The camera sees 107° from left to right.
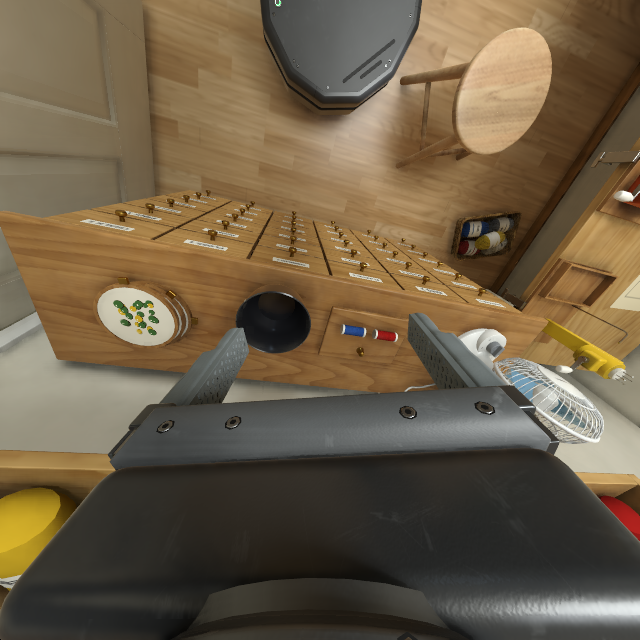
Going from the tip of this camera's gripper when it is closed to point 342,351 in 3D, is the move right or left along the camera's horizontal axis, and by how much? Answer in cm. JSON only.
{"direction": "right", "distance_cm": 5.2}

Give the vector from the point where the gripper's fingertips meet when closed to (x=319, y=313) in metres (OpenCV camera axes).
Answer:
(-0.005, -0.024, 0.379)

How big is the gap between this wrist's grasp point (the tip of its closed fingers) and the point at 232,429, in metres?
0.103

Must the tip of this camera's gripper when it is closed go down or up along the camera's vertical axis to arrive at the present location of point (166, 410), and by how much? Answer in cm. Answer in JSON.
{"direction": "down", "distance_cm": 2.0}

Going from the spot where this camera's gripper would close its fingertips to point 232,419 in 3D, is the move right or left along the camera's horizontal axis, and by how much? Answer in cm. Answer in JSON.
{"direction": "left", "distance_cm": 3.0}

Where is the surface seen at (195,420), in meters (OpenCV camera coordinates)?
(-0.038, 0.030, 0.072)

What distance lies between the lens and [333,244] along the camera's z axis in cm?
80.9

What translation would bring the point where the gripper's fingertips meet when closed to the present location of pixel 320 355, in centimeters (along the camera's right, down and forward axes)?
(-0.3, 8.2, 44.6)

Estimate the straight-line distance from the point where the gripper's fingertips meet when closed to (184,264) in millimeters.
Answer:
413

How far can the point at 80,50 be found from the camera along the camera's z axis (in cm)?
66.8

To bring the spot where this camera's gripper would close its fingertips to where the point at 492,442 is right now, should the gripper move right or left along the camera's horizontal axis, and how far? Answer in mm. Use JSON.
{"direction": "right", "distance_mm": 37}

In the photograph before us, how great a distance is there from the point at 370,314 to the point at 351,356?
0.127m

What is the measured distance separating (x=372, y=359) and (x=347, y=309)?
168mm

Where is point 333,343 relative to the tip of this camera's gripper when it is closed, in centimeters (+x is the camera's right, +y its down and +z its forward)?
(2.9, 4.8, 41.4)

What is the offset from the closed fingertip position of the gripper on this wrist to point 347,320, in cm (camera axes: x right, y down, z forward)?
(5.9, -0.8, 38.1)

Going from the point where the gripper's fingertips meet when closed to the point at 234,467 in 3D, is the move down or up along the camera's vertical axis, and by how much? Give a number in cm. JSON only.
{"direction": "down", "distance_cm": 2.6}

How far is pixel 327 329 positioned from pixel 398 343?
18.7 cm

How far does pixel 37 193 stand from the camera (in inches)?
24.68

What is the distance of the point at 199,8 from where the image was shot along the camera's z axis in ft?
2.871

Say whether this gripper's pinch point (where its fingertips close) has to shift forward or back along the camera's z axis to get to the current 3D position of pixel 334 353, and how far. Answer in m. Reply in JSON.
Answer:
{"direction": "forward", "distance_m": 0.431}
